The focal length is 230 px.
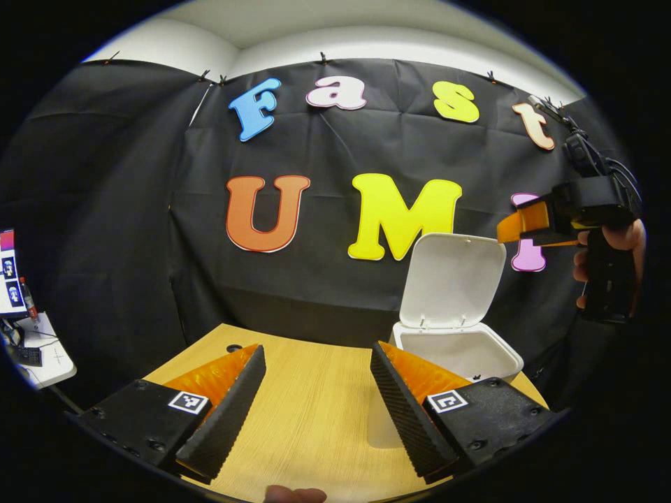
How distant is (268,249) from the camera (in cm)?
70.5

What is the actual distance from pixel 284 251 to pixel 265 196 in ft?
0.700

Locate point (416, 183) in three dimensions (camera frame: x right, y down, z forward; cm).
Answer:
(25.5, -24.2, 64.3)

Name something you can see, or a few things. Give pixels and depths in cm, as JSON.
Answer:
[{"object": "garbage bin", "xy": [457, 353], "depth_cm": 35.2}, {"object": "wooden bench", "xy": [303, 412], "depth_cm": 39.7}]

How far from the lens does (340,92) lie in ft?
2.023

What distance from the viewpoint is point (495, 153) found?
22.26 inches

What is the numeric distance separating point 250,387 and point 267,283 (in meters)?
0.652

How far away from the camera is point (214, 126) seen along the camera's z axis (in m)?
0.651

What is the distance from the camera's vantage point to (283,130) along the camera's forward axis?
64.8 cm

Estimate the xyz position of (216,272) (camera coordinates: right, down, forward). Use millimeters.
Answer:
(-427, 83, 722)

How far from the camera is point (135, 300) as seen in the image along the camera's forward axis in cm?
56.5

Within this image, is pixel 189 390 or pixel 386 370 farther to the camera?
pixel 386 370

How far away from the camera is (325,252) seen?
0.694 metres

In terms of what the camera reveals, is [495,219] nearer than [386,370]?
No

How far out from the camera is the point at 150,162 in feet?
1.883

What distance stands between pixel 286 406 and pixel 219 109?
45.74 inches

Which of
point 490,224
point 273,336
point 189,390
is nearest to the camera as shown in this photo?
point 189,390

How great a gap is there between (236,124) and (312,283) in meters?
0.719
